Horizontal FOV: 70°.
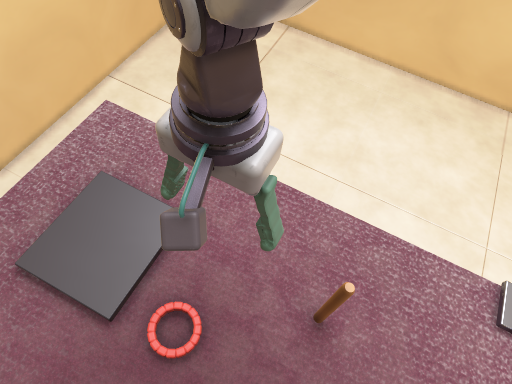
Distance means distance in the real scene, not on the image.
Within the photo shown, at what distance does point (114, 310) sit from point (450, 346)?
43.4 centimetres

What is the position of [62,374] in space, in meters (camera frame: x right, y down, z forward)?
(-0.224, 0.211, 0.422)

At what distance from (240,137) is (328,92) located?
63.82 inches

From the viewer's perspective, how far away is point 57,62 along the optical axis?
54.68 inches

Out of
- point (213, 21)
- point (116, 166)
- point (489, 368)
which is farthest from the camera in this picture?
point (116, 166)

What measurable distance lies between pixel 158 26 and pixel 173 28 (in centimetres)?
190.1

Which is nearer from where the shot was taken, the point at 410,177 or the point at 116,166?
the point at 116,166

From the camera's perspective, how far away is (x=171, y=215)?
0.215m

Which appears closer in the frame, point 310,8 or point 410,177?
point 410,177

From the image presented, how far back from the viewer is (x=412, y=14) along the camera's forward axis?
165.8 cm

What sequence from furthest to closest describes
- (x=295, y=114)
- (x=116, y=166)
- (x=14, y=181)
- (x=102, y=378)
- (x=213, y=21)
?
(x=295, y=114) → (x=14, y=181) → (x=116, y=166) → (x=102, y=378) → (x=213, y=21)

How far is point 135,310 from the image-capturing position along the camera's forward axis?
466 mm

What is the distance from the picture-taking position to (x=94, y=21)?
146.5cm

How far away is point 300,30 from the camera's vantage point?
1981 mm

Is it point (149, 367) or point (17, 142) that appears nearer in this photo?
point (149, 367)

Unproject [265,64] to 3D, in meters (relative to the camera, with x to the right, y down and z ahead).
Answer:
(0.047, -0.634, 1.813)

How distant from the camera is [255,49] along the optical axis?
0.207 metres

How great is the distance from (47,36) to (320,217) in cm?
126.8

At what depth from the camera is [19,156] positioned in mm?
1410

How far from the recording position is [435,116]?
1.728 metres

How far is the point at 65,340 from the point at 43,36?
4.033 ft

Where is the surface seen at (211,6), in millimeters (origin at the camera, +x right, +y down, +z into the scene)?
(-18, -77, 151)

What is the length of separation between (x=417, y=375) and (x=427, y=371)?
0.015 meters
